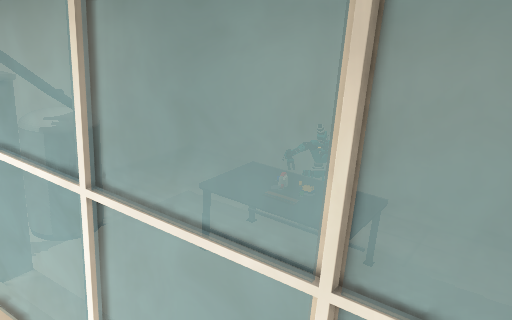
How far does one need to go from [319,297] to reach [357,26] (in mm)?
818

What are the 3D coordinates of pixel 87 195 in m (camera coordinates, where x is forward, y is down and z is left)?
(2.004, 0.158, 0.751)

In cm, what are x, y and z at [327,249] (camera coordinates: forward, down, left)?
(135.4, 26.9, -21.5)

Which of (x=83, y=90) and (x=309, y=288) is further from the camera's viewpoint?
(x=83, y=90)

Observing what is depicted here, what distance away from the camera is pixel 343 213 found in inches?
51.31

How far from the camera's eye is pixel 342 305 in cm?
137.0

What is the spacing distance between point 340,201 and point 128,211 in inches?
37.96

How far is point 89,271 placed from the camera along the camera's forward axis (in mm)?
2143

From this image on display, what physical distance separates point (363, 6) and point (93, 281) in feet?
5.80

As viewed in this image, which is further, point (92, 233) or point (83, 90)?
point (92, 233)

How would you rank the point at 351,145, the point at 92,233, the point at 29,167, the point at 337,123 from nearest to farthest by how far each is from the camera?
the point at 351,145, the point at 337,123, the point at 92,233, the point at 29,167

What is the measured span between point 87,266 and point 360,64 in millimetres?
1636

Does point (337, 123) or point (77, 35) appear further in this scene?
point (77, 35)

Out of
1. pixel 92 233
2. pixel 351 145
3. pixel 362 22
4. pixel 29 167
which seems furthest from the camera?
pixel 29 167

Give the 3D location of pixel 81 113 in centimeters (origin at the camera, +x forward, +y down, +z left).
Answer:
(189.3, -19.6, 73.4)

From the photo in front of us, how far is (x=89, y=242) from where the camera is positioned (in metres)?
2.09

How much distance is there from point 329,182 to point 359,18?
490mm

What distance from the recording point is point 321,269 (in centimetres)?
138.4

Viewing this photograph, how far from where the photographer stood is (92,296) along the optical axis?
2.19 m

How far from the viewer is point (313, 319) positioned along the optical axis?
60.43 inches

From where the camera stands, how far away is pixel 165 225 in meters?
1.75

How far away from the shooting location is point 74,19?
1.77 metres

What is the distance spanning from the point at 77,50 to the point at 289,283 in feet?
4.03
